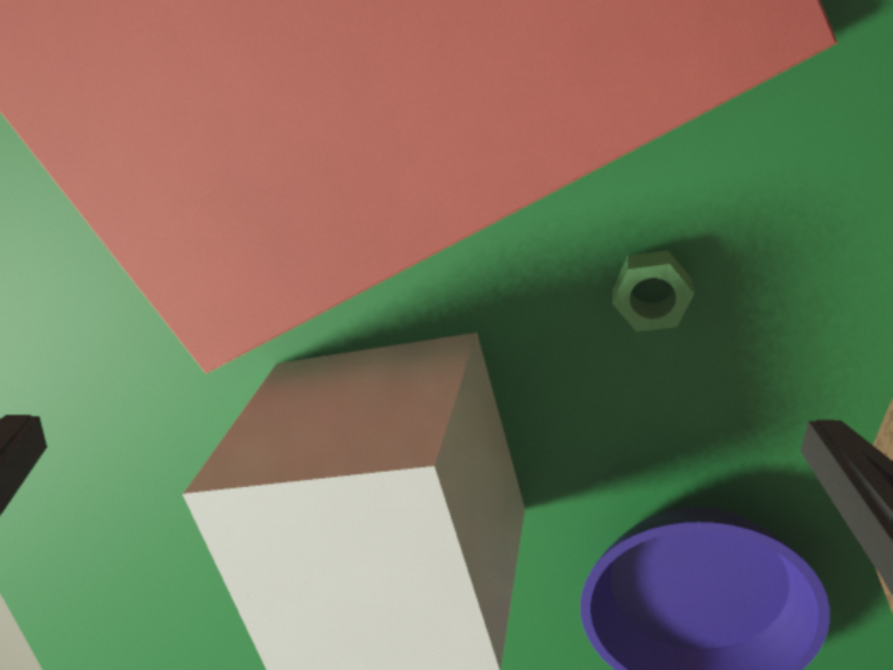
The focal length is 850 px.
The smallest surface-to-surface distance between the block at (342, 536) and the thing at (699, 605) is 2.0 centimetres.
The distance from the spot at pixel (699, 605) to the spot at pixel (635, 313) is 9.6 centimetres.
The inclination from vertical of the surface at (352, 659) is 90 degrees.
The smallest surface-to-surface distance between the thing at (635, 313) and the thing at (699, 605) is 5.3 centimetres.
